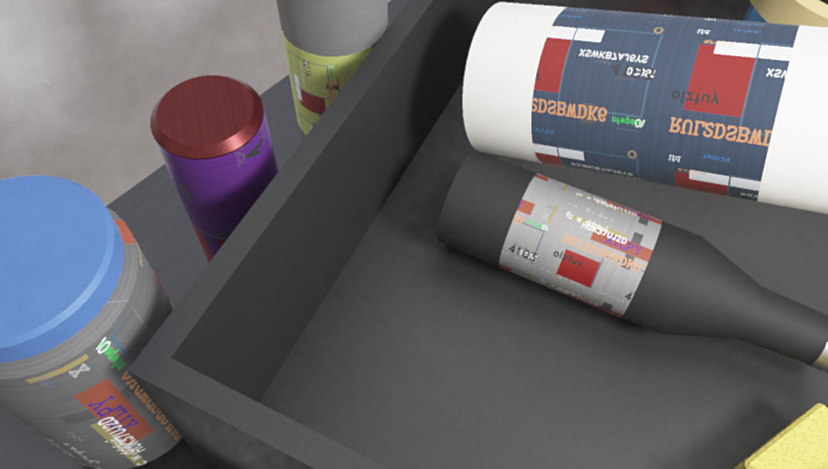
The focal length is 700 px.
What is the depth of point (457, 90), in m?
0.522
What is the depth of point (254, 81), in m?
0.934
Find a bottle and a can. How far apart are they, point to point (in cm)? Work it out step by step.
Bottle: pixel (620, 260), depth ≈ 37.8 cm
Can: pixel (215, 152), depth ≈ 32.0 cm
Difference in the image plane ≈ 20.8 cm
Depth difference = 37.8 - 32.0 = 5.8 cm
Straight-line distance = √(difference in the image plane² + depth difference²) = √(20.8² + 5.8²) = 21.6 cm
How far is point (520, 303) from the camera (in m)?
0.425
